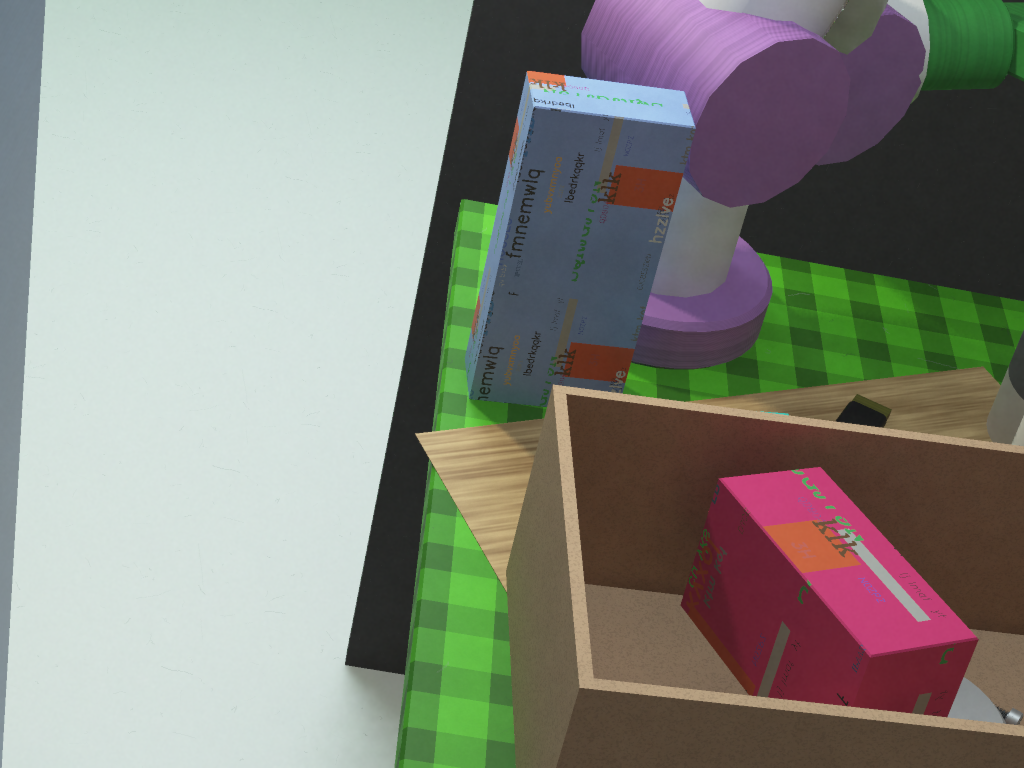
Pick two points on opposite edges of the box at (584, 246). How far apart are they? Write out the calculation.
Actual span ≈ 9.1 cm
Opposite edges: (493, 227), (658, 262)
Span in the image = sqrt((658 - 493)^2 + (262 - 227)^2) = 169 px
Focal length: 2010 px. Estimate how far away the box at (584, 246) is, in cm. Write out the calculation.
Distance from the camera = focal length * actual span / span in the image = 2010 * 9.1 / 169 = 108.2 cm
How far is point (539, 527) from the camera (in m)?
0.94
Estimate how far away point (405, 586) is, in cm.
177.9
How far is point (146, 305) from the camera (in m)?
2.23
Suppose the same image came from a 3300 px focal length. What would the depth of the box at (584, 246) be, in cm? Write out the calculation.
Distance from the camera = focal length * actual span / span in the image = 3300 * 9.1 / 169 = 177.7 cm
